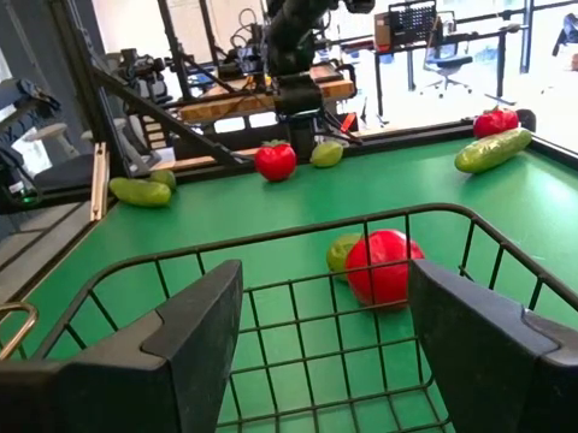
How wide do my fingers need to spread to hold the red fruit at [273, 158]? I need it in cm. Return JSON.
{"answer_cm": 6.7}

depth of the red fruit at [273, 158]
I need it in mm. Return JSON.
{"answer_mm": 652}

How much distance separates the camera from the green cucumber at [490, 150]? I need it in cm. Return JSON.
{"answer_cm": 57.3}

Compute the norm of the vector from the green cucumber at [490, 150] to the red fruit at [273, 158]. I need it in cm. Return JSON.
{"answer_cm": 33.3}

